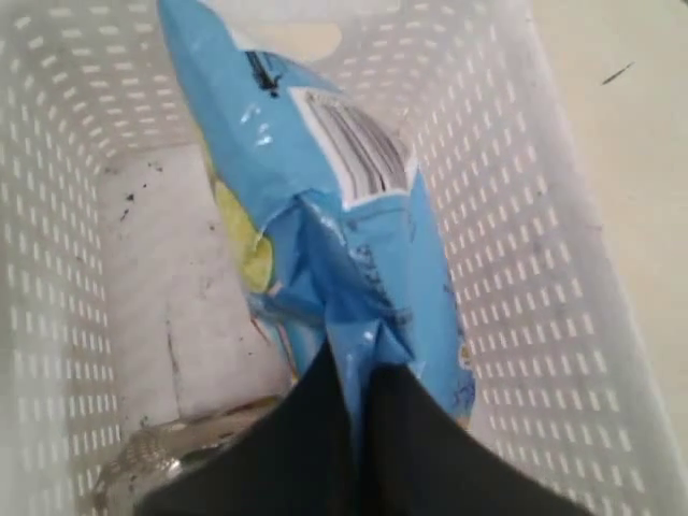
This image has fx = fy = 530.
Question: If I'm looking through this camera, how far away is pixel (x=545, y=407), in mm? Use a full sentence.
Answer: The distance between the lens and pixel (x=545, y=407) is 168 millimetres.

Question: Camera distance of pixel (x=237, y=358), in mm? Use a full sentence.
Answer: The z-distance from the camera to pixel (x=237, y=358) is 198 millimetres.

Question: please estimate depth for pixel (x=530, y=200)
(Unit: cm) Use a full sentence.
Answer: Seen from the camera, pixel (x=530, y=200) lies at a depth of 15.9 centimetres.

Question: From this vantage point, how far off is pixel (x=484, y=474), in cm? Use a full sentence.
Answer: Pixel (x=484, y=474) lies at roughly 6.4 centimetres from the camera.

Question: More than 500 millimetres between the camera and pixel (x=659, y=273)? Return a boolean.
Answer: false

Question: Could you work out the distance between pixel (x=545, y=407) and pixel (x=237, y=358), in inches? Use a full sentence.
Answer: From pixel (x=545, y=407) to pixel (x=237, y=358) it is 4.2 inches.

